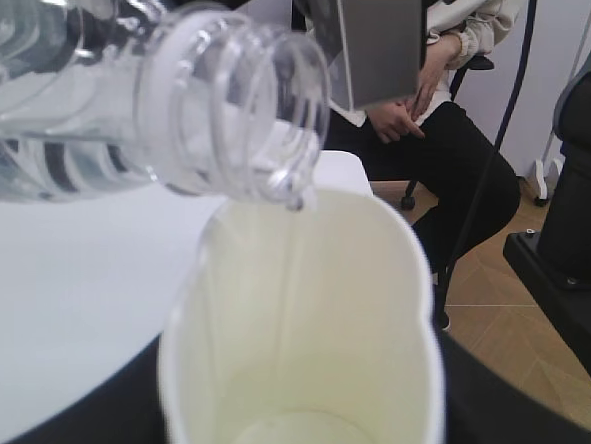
Depth to point column 42, row 259, please. Say it as you would aloud.
Eighteen inches.
Depth to point column 12, row 366, please. Say it as you would aloud.
Fourteen inches.
Depth to point column 554, row 292, please. Say it as you would aloud.
Fourteen inches.
Depth to point column 93, row 323, please. Say it as you would aloud.
Fifteen inches.
Depth to point column 45, row 297, please. Say it as you would aloud.
Sixteen inches.
